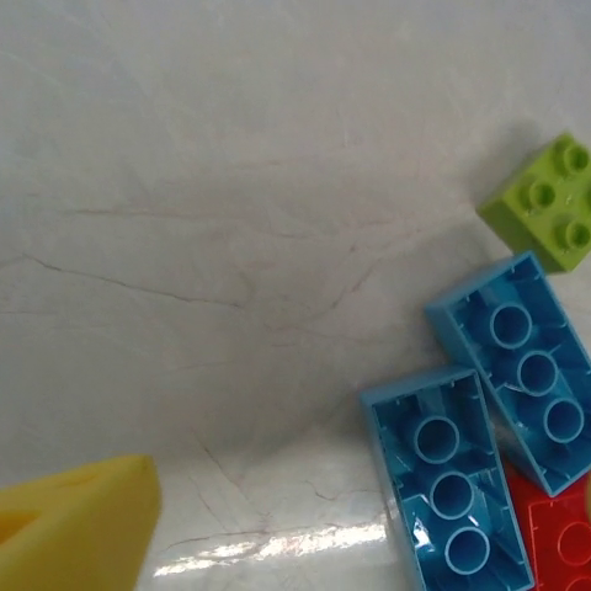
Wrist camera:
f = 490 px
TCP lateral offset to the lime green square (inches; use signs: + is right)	2.2
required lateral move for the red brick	right
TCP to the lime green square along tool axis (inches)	2.9
